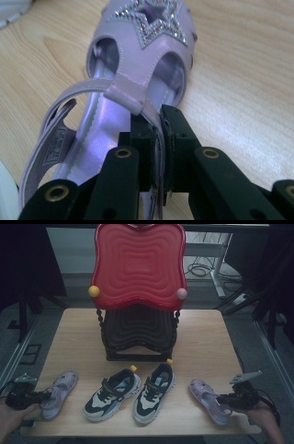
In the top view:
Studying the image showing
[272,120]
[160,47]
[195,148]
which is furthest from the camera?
[272,120]

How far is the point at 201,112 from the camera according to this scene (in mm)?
147

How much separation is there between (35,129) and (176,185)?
0.135 m

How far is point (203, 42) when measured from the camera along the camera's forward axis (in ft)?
0.530

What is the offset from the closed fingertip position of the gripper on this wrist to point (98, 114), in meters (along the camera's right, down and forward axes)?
(-0.037, -0.003, 0.027)

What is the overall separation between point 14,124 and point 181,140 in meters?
0.157

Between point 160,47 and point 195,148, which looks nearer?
point 195,148

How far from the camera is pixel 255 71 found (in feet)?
0.489

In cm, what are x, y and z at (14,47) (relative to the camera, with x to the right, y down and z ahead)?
(-13.2, -6.2, 19.1)

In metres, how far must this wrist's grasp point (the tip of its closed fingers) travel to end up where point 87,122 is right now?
0.054

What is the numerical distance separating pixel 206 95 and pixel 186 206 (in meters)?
0.078

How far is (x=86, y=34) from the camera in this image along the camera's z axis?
7.14 inches

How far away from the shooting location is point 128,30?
96mm

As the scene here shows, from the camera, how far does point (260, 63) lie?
0.150 metres

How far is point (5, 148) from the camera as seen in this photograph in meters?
0.162

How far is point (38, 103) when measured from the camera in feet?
0.554

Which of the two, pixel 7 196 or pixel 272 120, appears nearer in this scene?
pixel 272 120

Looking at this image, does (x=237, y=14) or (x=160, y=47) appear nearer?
(x=160, y=47)

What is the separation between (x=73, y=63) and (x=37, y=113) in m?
0.053

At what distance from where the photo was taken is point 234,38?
0.159 m

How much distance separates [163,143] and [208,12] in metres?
0.134

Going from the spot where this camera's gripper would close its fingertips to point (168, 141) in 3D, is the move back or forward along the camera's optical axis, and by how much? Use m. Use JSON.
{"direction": "back", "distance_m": 0.030}

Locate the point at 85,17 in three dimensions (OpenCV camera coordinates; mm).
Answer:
(-59, -89, 187)

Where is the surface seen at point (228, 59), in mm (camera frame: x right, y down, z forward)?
(62, -39, 155)

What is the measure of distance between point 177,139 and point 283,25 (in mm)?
143

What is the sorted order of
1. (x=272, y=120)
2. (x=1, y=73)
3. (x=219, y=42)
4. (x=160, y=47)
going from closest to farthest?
(x=160, y=47) < (x=272, y=120) < (x=219, y=42) < (x=1, y=73)

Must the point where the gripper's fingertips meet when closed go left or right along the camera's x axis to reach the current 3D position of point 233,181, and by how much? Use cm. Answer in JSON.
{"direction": "right", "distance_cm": 2.1}
